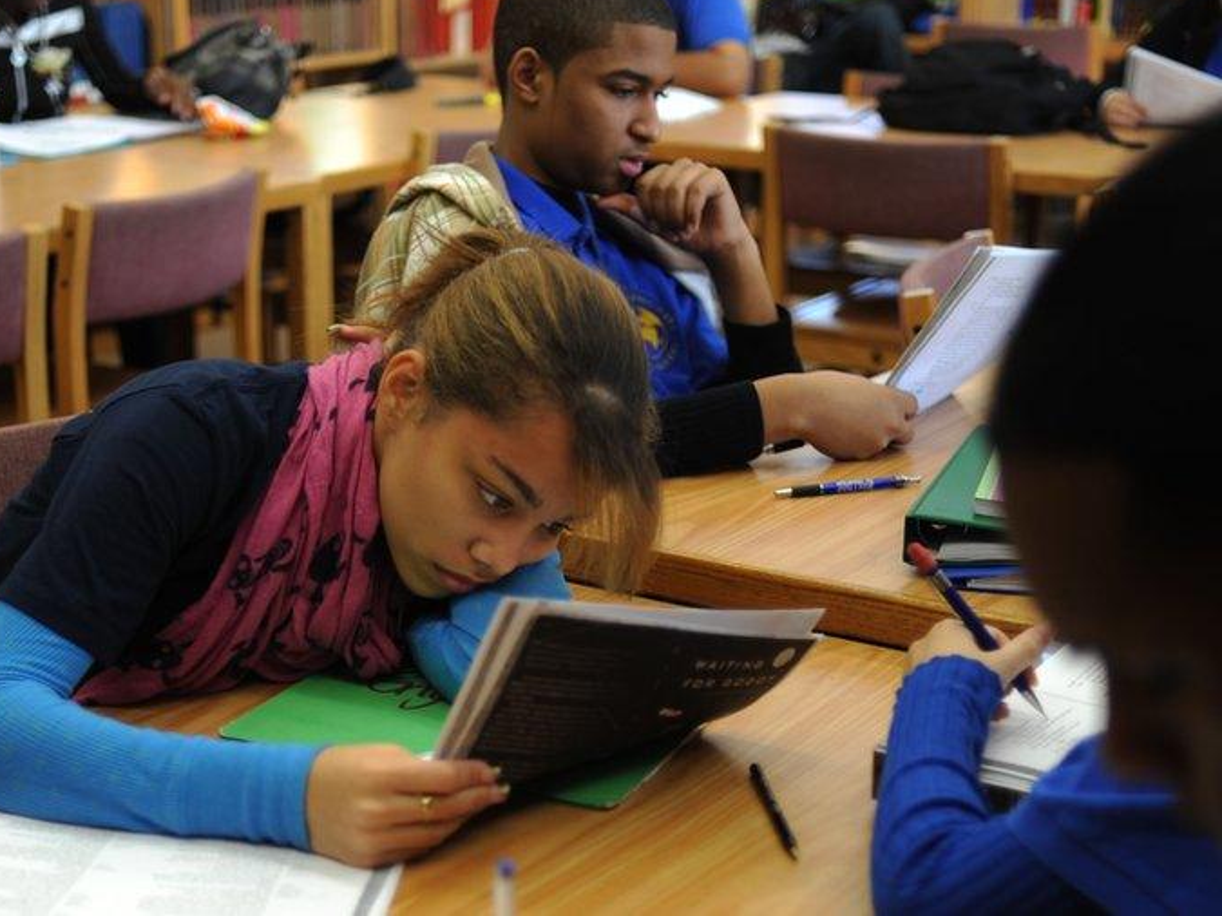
### The length of the green folder near (420, 730) is what?
0.34 m.

### At what distance from the camera does the pink scarf appear?
2.37 m.

